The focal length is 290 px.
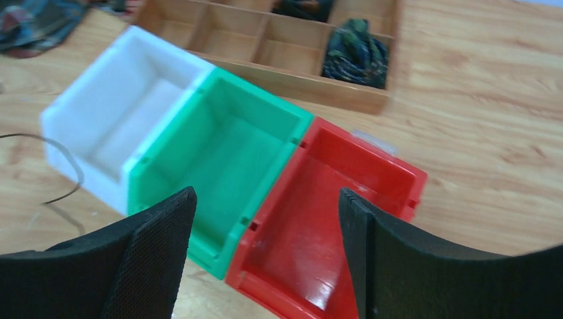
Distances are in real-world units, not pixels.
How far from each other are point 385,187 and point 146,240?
0.27 m

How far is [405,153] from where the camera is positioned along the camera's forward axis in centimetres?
35.4

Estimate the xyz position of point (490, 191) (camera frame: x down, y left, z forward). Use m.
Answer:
(0.039, -0.253, 0.337)

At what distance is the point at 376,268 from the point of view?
9.1 cm

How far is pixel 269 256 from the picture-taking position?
309 millimetres

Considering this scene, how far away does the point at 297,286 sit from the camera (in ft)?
0.98

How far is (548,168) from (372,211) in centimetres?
37.8

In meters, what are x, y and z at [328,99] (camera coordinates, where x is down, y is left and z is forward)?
(-0.075, -0.063, 0.365)

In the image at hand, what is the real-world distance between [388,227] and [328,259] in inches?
9.28

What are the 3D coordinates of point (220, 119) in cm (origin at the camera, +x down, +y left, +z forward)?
(-4.8, 7.3, 35.8)

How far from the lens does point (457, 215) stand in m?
0.33

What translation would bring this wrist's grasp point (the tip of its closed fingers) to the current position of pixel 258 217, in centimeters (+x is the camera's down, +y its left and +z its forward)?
(3.2, 1.2, 9.8)

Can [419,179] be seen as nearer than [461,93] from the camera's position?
Yes

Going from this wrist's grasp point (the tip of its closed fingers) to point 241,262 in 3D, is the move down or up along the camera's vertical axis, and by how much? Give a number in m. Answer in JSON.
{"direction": "down", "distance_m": 0.073}

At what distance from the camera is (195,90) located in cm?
29.7

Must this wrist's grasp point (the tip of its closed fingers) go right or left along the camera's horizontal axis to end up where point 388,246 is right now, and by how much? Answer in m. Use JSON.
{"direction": "right", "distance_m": 0.038}

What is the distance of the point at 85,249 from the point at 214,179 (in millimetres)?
274

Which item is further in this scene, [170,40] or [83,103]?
[170,40]

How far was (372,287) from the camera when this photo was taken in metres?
0.10

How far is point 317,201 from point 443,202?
14.9cm

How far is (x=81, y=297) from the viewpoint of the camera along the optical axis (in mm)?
63

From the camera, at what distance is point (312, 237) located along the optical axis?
0.32m

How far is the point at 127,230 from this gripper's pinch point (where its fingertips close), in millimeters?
74

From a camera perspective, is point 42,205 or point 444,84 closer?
point 42,205

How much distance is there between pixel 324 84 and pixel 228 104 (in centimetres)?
11.9

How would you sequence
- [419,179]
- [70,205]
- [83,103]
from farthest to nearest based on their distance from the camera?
1. [70,205]
2. [83,103]
3. [419,179]

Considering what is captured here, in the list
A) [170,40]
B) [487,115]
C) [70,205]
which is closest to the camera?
[70,205]
